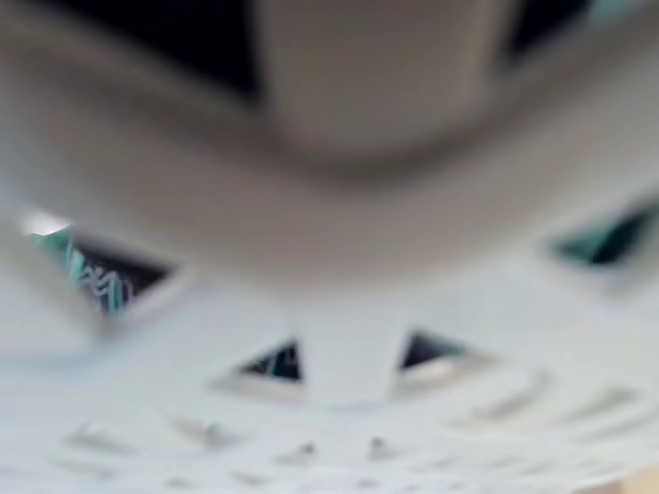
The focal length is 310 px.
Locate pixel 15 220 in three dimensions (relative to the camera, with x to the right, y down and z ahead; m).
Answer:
(-0.036, -0.005, 0.036)

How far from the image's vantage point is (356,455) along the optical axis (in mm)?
74

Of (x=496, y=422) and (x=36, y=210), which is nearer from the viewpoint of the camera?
(x=36, y=210)

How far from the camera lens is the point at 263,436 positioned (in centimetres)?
7.2

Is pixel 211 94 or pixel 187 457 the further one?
pixel 187 457

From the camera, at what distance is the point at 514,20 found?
33mm

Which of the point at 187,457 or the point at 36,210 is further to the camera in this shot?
the point at 187,457

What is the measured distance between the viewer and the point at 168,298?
4.3cm

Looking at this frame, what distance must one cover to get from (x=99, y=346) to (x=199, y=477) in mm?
75

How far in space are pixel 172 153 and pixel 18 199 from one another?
0.019 m

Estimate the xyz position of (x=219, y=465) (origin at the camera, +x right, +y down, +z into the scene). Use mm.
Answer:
(-30, 60, 92)

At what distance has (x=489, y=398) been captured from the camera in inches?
2.30

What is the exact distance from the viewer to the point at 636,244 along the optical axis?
0.137ft

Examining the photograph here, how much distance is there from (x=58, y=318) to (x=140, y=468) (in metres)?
0.059

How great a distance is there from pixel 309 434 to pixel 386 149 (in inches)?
2.48

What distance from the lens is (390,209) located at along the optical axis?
3.9 centimetres

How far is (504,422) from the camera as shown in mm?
65

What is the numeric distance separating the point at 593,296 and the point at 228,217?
52 millimetres

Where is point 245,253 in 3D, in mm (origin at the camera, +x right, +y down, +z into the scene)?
(-10, -1, 40)

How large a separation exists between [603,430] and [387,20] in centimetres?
9.0

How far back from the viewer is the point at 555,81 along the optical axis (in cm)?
3.6
